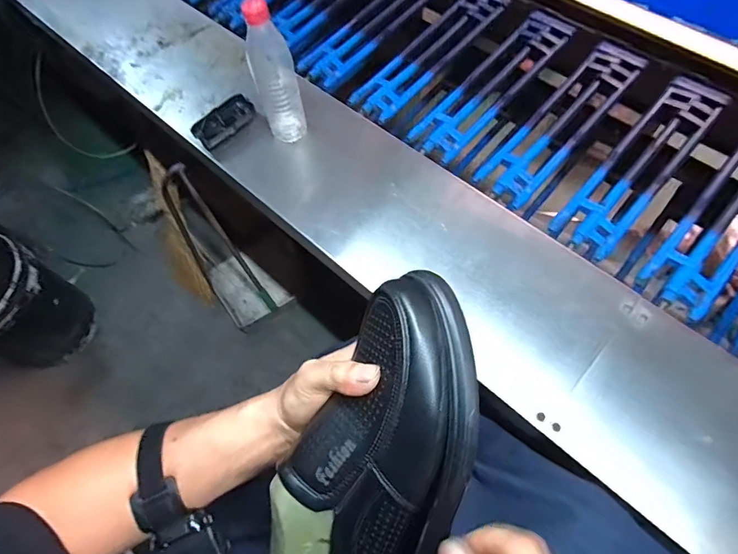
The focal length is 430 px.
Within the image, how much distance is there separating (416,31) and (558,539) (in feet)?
2.90

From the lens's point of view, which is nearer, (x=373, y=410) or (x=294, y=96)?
(x=373, y=410)

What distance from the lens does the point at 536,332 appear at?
58.4 centimetres

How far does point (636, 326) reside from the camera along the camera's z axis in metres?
0.58

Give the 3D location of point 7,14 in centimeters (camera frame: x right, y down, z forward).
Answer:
(-87.8, -63.8, 99.0)

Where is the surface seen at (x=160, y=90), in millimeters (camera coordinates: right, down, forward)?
(-399, -356, 795)

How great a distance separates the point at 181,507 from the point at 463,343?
0.26 meters

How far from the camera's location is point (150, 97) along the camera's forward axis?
0.79m

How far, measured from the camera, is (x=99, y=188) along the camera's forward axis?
1558mm

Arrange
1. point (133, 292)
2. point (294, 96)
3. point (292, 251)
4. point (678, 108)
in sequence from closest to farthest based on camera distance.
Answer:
1. point (294, 96)
2. point (678, 108)
3. point (292, 251)
4. point (133, 292)

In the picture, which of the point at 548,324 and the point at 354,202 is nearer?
the point at 548,324

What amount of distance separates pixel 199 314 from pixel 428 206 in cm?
110.6

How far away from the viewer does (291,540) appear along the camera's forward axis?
29.3 centimetres

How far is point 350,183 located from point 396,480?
0.70 meters

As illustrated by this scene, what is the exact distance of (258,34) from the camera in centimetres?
55.0

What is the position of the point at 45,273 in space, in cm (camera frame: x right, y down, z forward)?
(-90.3, -0.9, 114.3)

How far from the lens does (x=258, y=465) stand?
1.142 ft

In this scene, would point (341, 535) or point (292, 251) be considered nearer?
point (341, 535)

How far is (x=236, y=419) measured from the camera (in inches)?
13.51

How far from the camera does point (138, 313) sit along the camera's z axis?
1.52 m

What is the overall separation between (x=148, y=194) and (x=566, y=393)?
1592mm

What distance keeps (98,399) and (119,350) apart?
195 mm

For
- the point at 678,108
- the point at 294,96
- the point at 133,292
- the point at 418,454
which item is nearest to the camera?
the point at 418,454
